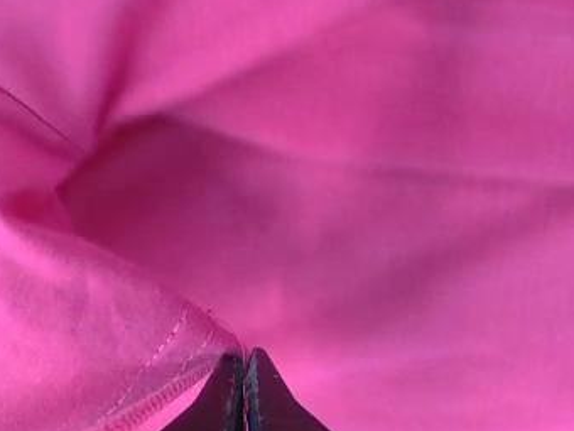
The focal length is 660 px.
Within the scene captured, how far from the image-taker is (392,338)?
0.547 ft

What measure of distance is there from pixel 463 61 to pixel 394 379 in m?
0.082

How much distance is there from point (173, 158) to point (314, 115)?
36mm

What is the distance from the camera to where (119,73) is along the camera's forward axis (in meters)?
0.147

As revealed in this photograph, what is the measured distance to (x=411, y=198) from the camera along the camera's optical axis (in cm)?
14.9

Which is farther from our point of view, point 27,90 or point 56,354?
point 56,354

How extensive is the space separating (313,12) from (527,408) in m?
0.112

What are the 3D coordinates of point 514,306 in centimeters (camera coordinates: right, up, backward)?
(5.4, -2.2, -15.6)

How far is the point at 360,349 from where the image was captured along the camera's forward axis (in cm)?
16.9

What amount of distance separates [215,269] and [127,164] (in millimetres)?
34

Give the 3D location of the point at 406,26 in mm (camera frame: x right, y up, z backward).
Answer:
(23, 37, -135)

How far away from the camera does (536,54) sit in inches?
5.21

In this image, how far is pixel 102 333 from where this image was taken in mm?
166

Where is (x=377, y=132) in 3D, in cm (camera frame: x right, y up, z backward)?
(1.9, 1.7, -14.4)

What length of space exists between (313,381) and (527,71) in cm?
9.3

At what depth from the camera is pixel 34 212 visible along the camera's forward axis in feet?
0.544

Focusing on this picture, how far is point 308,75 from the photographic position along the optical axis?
14.2 cm

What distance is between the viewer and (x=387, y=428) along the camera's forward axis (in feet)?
0.587

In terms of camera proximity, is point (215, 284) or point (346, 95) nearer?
point (346, 95)

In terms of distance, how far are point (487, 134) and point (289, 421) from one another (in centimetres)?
7.7

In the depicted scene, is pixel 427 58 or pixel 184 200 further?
pixel 184 200
